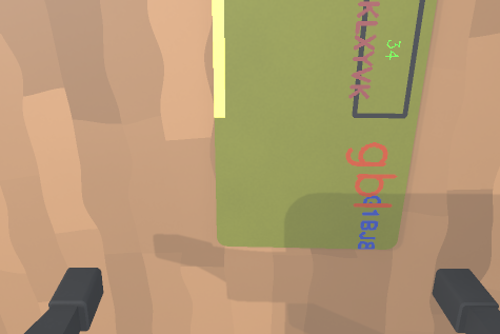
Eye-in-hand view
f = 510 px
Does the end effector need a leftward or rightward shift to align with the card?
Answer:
Right.
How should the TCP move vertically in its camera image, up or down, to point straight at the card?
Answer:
Up.
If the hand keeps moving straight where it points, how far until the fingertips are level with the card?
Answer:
0.8 inches.
